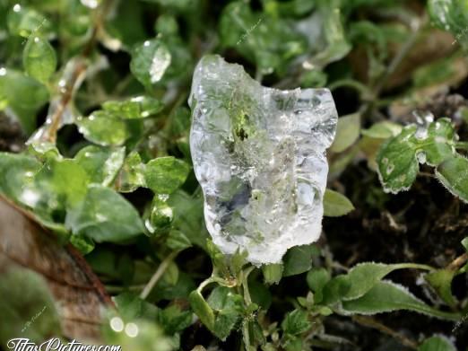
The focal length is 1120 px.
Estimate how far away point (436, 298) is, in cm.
16.8
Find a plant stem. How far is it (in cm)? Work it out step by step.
Pixel: (385, 330)
Endpoints: (354, 315), (418, 346)
Apparent span = sqrt((418 - 354)^2 + (346 - 315)^2) = 71 px
Actual span ≈ 1.1 cm
Distance = focal length * actual span / apparent span = 1120 * 1.1 / 71 = 17.4 cm
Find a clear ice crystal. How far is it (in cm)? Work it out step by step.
Pixel: (259, 160)
Endpoints: (238, 65), (281, 258)
Apparent span = sqrt((281 - 238)^2 + (258 - 65)^2) = 198 px
Actual span ≈ 2.8 cm
Distance = focal length * actual span / apparent span = 1120 * 2.8 / 198 = 15.8 cm
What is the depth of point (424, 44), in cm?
21.1
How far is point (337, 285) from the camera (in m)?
0.160
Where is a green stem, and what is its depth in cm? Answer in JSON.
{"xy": [159, 274], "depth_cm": 16.4}
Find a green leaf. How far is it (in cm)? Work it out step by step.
Pixel: (390, 302)
Endpoints: (342, 302), (456, 314)
Apparent span = sqrt((456 - 342)^2 + (314 - 302)^2) = 115 px
Actual span ≈ 1.7 cm
Distance = focal length * actual span / apparent span = 1120 * 1.7 / 115 = 16.6 cm
